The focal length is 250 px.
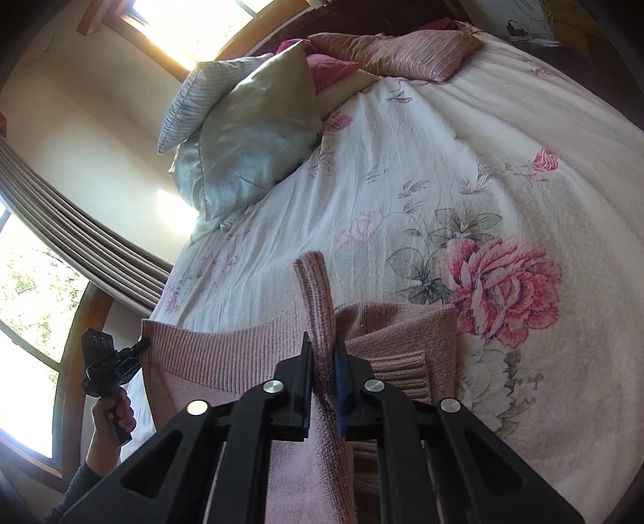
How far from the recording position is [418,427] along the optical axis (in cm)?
6.1

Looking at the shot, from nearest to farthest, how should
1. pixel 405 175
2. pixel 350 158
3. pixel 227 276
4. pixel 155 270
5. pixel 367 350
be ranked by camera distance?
pixel 367 350
pixel 405 175
pixel 350 158
pixel 227 276
pixel 155 270

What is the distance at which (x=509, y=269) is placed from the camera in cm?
16.7

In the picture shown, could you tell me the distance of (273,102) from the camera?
52.5 centimetres

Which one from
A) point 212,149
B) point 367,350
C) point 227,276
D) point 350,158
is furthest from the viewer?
point 212,149

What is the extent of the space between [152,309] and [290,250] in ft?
4.190

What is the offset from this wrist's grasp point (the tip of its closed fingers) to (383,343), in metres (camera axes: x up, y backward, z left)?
(-0.019, -0.063, -0.050)

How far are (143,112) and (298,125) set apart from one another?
1856 millimetres

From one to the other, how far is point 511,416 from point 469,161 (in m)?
0.291

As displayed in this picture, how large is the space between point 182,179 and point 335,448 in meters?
1.033

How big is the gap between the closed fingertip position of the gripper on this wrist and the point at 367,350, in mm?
84

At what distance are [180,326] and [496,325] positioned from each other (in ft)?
2.123

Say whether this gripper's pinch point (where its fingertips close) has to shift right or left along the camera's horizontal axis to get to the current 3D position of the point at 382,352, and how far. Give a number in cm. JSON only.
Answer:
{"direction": "right", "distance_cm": 4.9}

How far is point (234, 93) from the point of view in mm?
579

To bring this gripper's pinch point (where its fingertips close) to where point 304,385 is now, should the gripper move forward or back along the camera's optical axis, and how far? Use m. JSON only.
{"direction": "back", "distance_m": 0.049}

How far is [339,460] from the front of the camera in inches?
3.57

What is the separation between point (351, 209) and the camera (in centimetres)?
35.3

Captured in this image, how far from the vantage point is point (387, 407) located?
0.211ft

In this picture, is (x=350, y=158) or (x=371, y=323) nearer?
(x=371, y=323)

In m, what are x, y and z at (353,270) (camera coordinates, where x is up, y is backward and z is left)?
(0.005, -0.275, -0.036)

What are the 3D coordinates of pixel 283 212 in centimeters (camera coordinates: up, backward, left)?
(12.9, -49.6, 7.9)

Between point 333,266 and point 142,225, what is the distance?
164.1cm

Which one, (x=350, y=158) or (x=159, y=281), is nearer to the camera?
(x=350, y=158)

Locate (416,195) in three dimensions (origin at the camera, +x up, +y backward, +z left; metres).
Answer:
(0.099, -0.283, -0.119)

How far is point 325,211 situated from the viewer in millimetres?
401

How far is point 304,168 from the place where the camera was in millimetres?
544

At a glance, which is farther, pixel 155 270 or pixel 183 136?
pixel 155 270
